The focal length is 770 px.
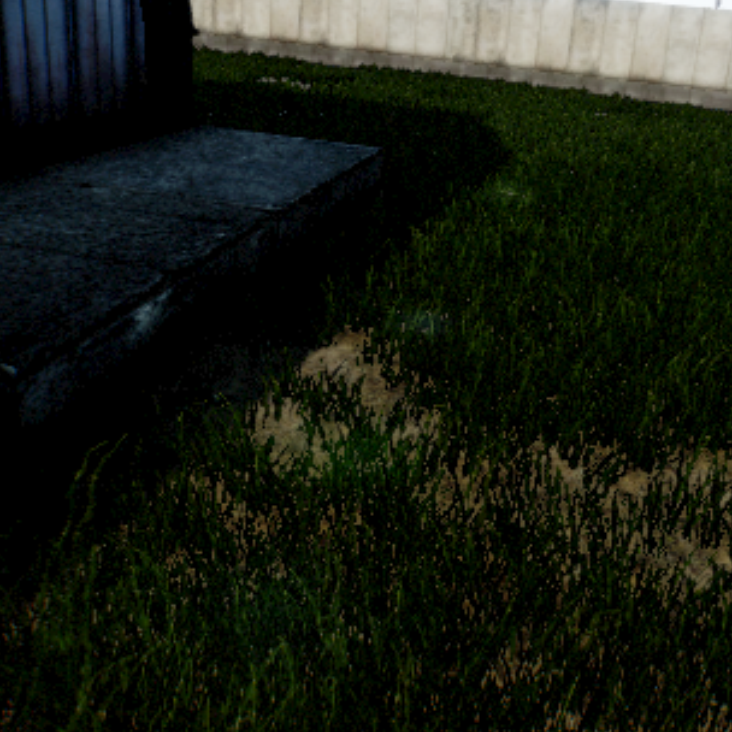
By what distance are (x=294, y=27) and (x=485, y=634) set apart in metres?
30.8

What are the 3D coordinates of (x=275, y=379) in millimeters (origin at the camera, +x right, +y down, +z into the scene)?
(-652, 58, 6052)

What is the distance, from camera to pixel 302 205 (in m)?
9.04

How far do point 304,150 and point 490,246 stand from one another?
3930 millimetres

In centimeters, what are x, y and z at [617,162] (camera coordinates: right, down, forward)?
(487, -395, 1403)

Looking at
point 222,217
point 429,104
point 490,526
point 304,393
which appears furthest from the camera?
point 429,104

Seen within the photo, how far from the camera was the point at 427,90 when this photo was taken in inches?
927

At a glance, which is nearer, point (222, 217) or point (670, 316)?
point (670, 316)

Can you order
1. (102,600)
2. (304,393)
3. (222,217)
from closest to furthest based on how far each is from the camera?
(102,600) → (304,393) → (222,217)

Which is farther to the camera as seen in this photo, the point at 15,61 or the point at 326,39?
the point at 326,39

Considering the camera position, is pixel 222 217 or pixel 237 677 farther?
pixel 222 217

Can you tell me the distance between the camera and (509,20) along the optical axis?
1099 inches

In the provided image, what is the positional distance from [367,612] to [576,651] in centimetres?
101

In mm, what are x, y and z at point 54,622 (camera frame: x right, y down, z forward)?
(-1294, 1048, 3712)

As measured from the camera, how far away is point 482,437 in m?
5.29

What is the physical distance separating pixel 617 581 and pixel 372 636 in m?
1.28

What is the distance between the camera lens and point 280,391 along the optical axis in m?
5.62

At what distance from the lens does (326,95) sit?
19.3m

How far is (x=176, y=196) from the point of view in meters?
8.64

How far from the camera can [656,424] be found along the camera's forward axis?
18.6 ft

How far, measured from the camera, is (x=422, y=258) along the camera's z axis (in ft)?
28.4

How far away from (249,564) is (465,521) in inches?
46.4

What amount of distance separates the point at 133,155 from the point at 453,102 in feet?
44.2
